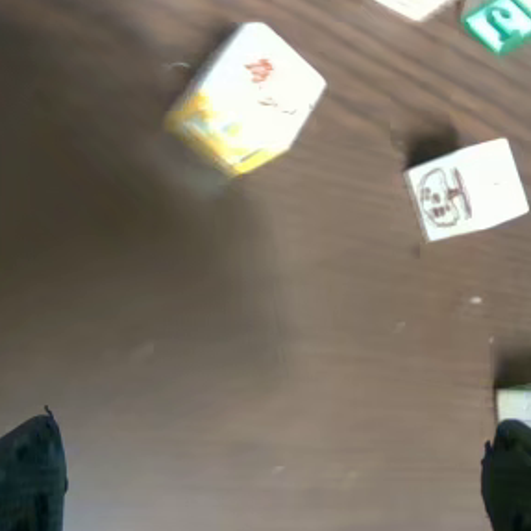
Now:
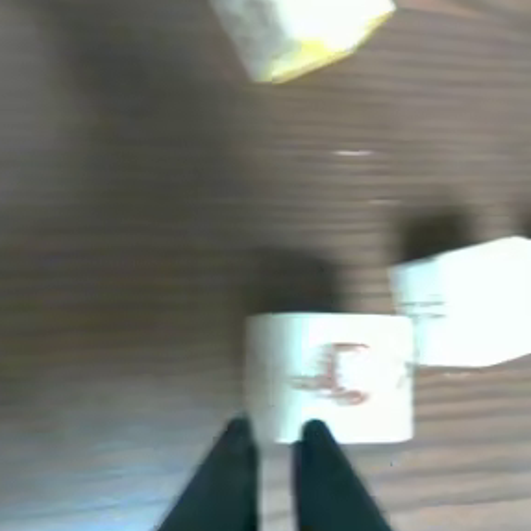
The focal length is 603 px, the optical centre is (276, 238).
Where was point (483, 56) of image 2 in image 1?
out of view
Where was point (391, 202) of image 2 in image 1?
[492, 336]
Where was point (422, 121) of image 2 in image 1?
[513, 277]
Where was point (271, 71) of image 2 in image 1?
[438, 231]
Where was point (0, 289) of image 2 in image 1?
[259, 372]
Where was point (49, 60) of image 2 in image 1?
[299, 198]
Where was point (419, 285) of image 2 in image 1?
[517, 404]
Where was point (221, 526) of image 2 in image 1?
on the gripper
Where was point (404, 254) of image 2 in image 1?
[498, 376]
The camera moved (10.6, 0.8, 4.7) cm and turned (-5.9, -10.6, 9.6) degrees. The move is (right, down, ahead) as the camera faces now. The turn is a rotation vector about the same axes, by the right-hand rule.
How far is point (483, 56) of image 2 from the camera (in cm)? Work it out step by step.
In image 1: out of view, so can't triangulate
Depth by eye ≈ 21.6 cm
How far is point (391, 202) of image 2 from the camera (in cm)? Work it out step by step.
In image 1: (492, 336)
Lens distortion: small
Without the rotation = (492, 336) rotated by (5.9, 10.6, -9.6) degrees = (635, 229)
Shift in x = 635 − 391 = 244 px
Pixels from centre = 635 − 276 = 359 px
Depth = (focal length × move right − pixels from centre × move ahead) / shift = (603 × 10.6 − 359 × 4.7) / 244 = (6391.8 − 1687.3) / 244 = 4704.5 / 244 = 19.3 cm
